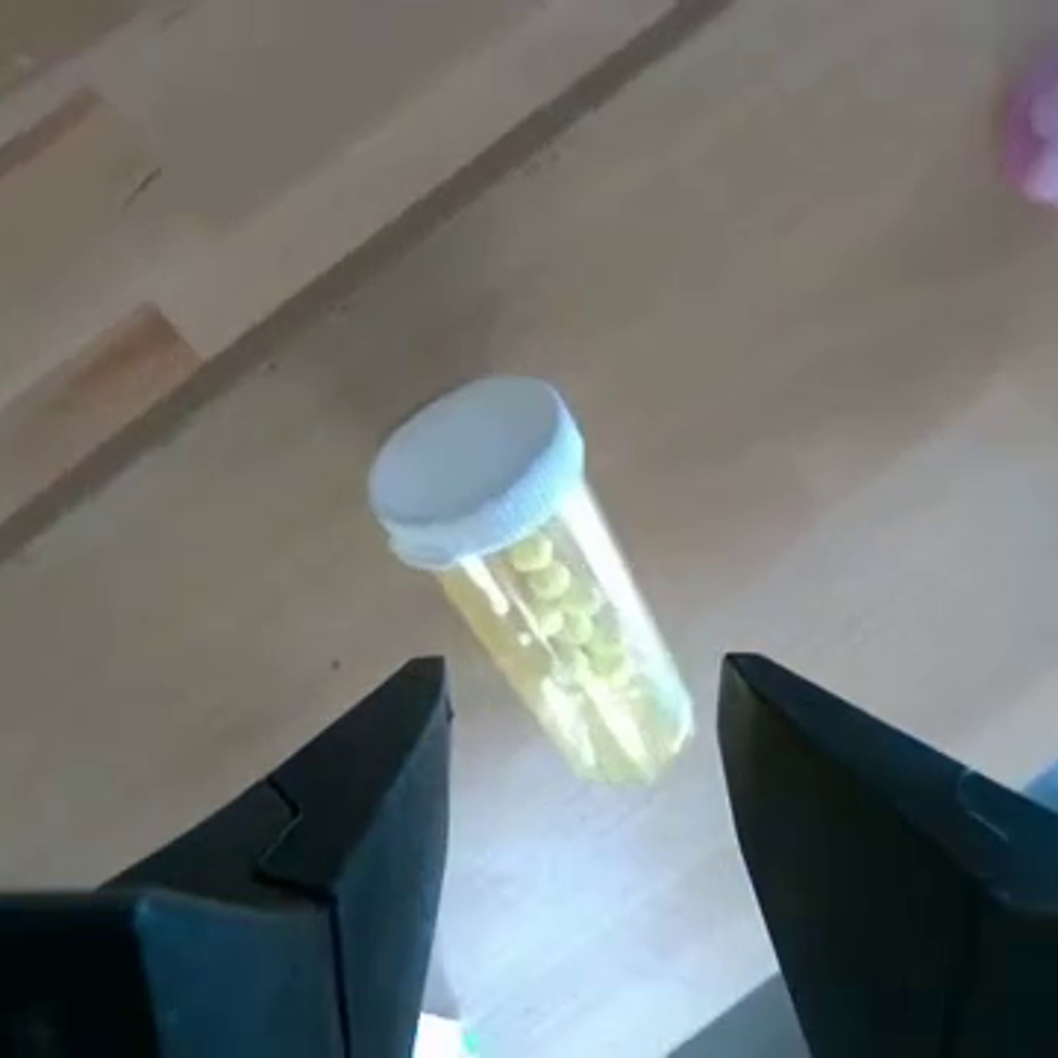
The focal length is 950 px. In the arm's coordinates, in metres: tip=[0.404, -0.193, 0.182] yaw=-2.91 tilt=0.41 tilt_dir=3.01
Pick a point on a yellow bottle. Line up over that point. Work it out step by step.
Yellow bottle: at (536, 580)
Going straight down, the gripper lands at: (291, 292)
Error right in the picture ≈ -0.004 m
Error up in the picture ≈ 0.009 m, after correcting for the viewing angle (in raw pixels, the point is below the landing spot)
Picture right, in the arm's axes = (cos(yaw), sin(yaw)) = (cos(-2.91), sin(-2.91)) = (-0.973, -0.230)
Picture up, in the arm's axes = (-sin(yaw), cos(yaw)) = (0.230, -0.973)
Move = error right · picture right + error up · picture up = -0.004 · (-0.973, -0.230) + 0.009 · (0.230, -0.973) = (0.006, -0.008) m
Goal = tip + move = (0.404, -0.193) + (0.006, -0.008) = (0.410, -0.201) m
Length of the move = √(0.006² + (-0.008)²) = 0.010 m
Lined up before moving (within 0.02 m)? 0.010 < 0.02, so yes
